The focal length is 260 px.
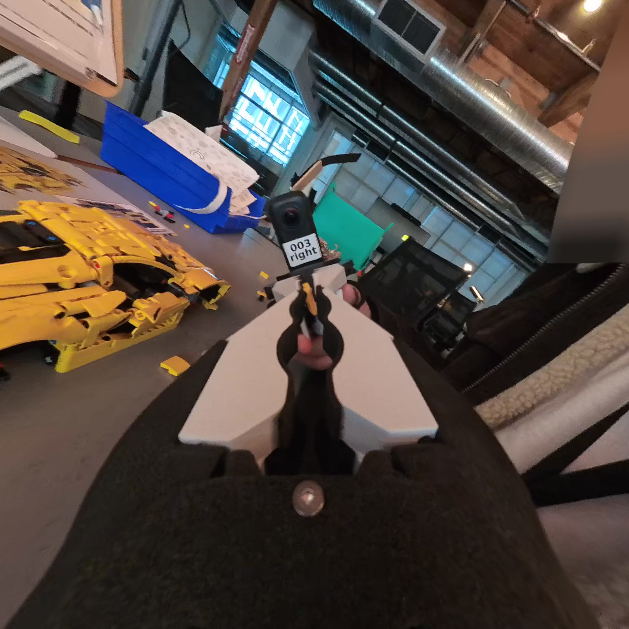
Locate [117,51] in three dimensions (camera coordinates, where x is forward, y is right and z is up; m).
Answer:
(0.400, -0.298, 0.398)

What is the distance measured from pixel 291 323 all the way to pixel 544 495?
0.202 metres

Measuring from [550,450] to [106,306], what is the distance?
0.320 metres

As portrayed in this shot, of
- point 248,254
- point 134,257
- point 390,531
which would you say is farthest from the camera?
point 248,254

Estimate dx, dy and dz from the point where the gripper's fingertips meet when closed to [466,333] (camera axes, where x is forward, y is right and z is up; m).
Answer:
(0.173, 0.187, -0.038)

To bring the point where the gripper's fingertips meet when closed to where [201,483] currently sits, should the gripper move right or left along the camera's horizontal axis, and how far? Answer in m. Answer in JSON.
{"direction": "left", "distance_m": 0.022}

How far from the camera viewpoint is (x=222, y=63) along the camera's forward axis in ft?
16.086

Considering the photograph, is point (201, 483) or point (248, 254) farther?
point (248, 254)

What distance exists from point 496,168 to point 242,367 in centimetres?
601.4

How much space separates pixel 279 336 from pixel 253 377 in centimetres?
2.1

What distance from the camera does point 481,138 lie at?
167.53 inches

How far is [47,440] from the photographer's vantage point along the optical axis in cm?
13.7

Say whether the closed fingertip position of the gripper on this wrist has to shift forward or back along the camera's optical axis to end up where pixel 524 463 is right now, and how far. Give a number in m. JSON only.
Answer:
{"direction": "forward", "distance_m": 0.044}

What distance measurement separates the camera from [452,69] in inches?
109.43

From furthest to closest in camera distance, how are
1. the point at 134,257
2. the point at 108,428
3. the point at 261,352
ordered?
the point at 134,257 → the point at 108,428 → the point at 261,352

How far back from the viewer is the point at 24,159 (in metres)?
0.339

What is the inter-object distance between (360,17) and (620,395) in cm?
413.0

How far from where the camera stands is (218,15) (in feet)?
14.299

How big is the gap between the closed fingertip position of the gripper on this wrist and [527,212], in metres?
6.221

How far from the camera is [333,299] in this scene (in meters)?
0.119

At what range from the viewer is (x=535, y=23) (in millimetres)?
2051

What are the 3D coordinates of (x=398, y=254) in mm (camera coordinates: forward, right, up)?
(1477, 470, 336)

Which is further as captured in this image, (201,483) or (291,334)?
(291,334)

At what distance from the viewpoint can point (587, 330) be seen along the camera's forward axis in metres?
0.208

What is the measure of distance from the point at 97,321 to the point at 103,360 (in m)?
0.040

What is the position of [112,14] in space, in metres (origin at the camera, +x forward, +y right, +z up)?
(0.381, -0.292, 0.433)

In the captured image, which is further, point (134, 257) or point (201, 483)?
point (134, 257)
